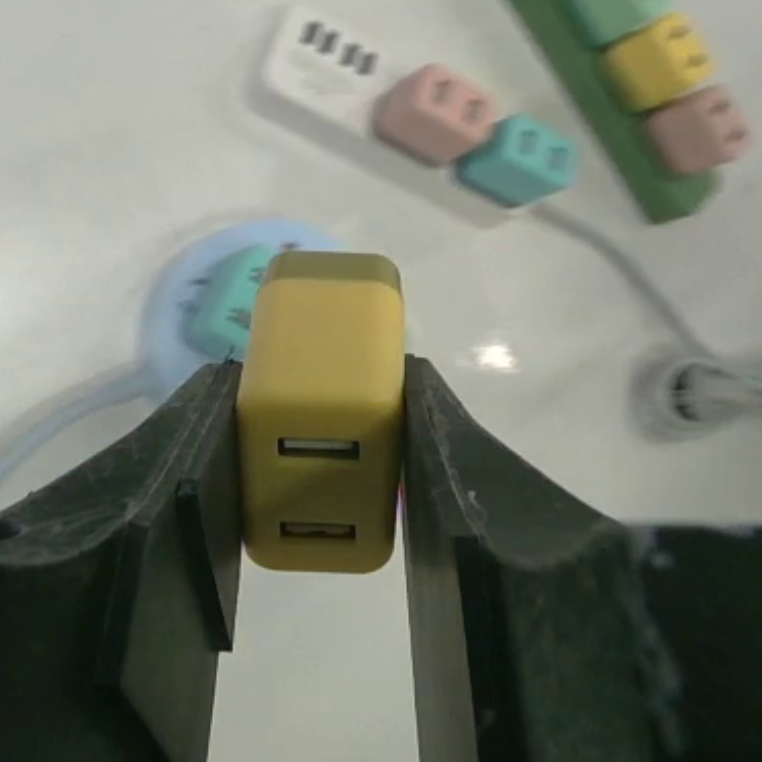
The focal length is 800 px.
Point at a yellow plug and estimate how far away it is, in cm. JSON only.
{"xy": [319, 395], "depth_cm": 11.6}
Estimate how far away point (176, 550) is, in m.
0.072
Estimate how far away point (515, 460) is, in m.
0.093
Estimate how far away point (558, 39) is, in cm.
46.2
